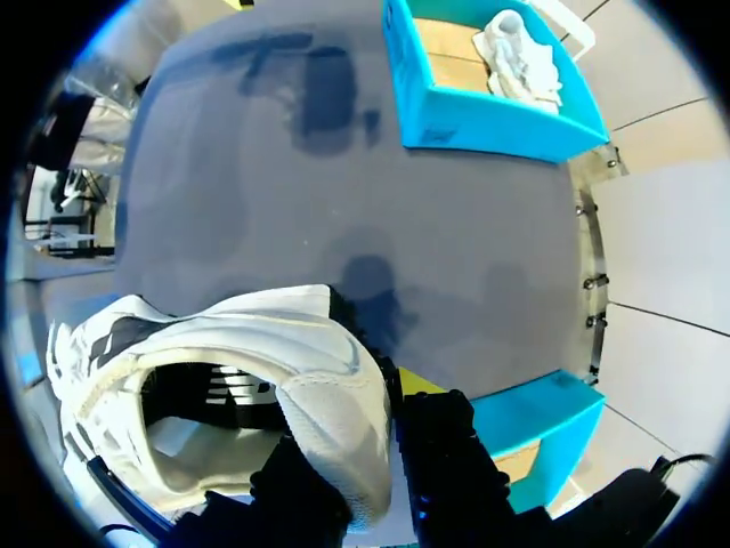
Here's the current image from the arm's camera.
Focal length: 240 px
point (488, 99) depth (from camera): 17.1cm
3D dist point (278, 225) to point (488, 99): 30.1cm
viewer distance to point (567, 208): 33.4cm
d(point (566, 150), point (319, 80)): 41.4cm
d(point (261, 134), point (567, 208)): 54.1cm
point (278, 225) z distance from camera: 30.6cm
